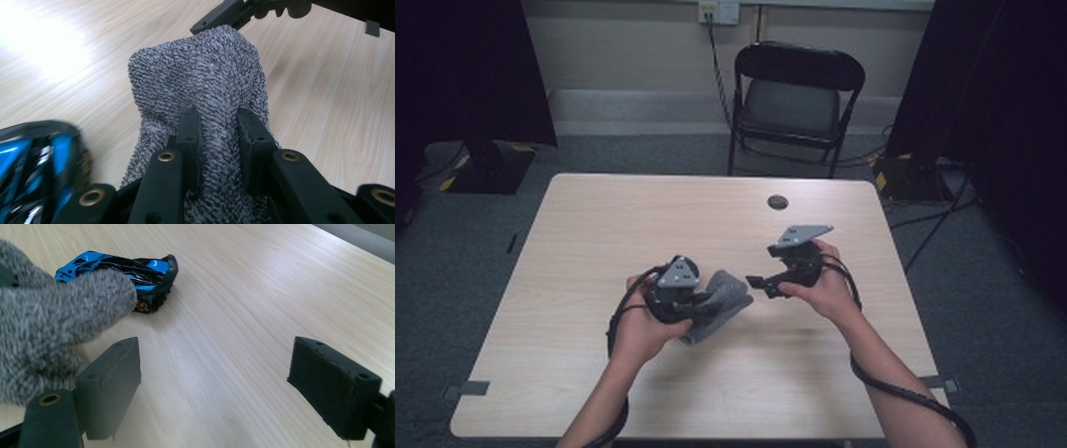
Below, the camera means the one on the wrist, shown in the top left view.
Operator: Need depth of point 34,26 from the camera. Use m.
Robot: Estimated at 0.272 metres.
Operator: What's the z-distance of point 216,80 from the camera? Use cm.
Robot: It's about 8.8 centimetres away.
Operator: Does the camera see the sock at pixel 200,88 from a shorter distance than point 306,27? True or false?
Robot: True
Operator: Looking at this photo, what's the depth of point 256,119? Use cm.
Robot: The depth is 8.5 centimetres.
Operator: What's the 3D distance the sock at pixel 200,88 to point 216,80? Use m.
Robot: Around 0.008 metres.
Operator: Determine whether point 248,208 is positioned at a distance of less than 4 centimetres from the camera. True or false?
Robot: False
